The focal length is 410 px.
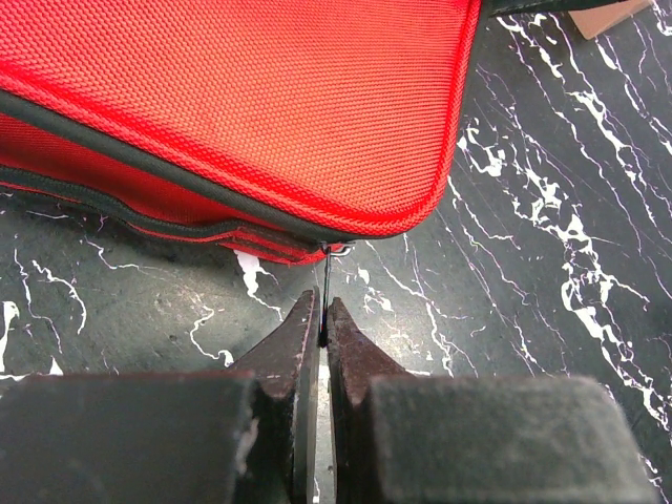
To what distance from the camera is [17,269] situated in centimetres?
18.9

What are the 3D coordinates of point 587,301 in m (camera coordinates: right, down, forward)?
(0.192, 0.035, 0.302)

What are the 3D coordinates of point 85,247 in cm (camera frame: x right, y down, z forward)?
(-11.9, -0.4, 20.0)

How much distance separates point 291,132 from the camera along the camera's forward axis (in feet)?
0.432

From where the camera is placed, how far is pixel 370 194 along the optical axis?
0.453 feet

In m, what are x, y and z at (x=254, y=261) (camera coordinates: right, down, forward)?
(-0.041, 0.004, 0.227)

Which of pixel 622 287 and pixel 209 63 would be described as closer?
pixel 209 63

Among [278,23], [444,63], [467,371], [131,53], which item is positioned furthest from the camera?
[467,371]

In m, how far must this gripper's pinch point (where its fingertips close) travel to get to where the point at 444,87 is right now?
0.102

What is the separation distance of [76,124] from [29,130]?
0.61 inches

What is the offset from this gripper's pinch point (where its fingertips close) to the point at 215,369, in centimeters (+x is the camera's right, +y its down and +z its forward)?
(-5.6, 3.9, 6.0)

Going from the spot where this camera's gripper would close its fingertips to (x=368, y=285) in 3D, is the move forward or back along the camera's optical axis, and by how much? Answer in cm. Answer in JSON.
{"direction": "forward", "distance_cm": 9.7}

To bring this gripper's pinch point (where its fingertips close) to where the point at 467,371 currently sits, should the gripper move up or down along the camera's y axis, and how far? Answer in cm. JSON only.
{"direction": "down", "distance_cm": 5.4}

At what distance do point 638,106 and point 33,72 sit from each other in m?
0.449

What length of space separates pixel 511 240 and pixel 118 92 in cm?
25.9

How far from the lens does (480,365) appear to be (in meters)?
0.262

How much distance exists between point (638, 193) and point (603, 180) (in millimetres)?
41

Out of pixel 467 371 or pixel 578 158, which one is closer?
pixel 467 371

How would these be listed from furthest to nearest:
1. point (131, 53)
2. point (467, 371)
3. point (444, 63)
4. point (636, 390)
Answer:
1. point (636, 390)
2. point (467, 371)
3. point (444, 63)
4. point (131, 53)

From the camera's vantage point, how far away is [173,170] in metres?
0.117

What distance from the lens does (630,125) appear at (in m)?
0.357

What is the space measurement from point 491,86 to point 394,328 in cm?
20.1

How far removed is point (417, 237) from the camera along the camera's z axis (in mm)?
264

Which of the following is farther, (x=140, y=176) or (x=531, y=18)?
(x=531, y=18)

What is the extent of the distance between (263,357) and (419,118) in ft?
0.362

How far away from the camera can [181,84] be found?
120 millimetres

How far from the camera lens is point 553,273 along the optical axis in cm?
29.6
